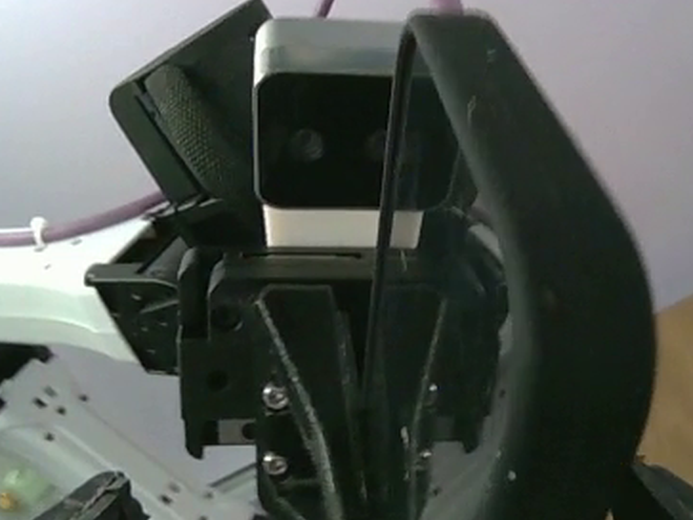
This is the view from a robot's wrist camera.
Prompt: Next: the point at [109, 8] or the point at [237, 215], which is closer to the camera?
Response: The point at [237, 215].

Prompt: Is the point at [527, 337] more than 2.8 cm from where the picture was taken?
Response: Yes.

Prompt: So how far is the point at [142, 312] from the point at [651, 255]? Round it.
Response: Around 58 cm.

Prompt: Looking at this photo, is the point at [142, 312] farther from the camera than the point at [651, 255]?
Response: No.

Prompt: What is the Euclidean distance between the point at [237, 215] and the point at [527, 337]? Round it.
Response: Around 24 cm.

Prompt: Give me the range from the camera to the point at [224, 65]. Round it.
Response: Around 25 cm.

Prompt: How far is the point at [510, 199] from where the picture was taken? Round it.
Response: Around 7 cm.

